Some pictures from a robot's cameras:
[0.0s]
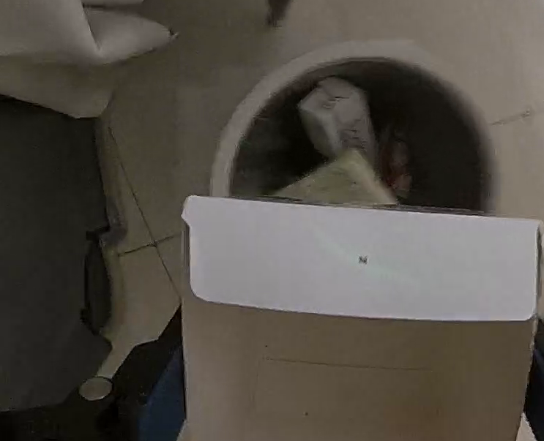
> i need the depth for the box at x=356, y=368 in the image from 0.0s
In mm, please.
Around 91mm
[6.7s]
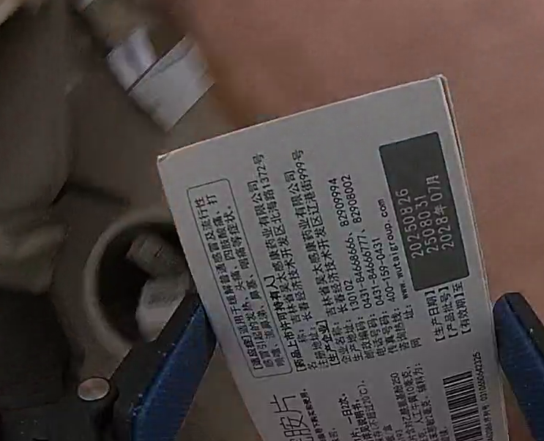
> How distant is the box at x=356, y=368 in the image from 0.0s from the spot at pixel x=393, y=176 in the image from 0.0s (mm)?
Around 411mm
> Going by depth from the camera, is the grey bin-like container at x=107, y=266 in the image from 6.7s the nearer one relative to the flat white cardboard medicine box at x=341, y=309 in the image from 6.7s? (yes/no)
No
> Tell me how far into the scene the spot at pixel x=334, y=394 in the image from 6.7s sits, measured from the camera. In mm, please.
Around 125mm
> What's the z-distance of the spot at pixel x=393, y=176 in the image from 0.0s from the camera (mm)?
Around 478mm
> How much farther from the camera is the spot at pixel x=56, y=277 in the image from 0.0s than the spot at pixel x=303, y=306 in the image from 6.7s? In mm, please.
338mm
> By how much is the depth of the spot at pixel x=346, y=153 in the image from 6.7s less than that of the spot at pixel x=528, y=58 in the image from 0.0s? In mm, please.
434mm
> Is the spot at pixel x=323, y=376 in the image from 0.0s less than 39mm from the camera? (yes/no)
No
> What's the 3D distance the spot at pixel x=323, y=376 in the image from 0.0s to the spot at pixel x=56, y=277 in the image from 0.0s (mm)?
Around 447mm
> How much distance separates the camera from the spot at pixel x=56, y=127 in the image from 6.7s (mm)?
Around 509mm
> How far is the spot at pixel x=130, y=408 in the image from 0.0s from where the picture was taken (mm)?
Around 80mm
